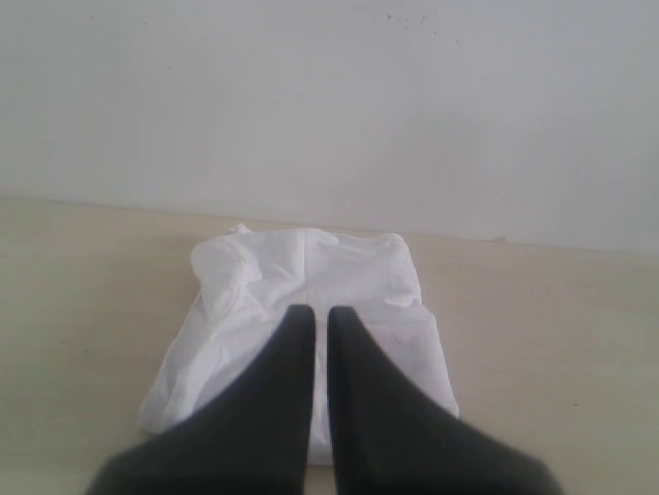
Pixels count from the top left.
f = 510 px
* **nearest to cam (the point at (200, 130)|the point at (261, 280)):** point at (261, 280)
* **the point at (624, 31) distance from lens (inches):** 23.5
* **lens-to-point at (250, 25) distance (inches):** 23.3
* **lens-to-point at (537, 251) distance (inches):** 29.1
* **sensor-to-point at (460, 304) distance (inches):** 22.9
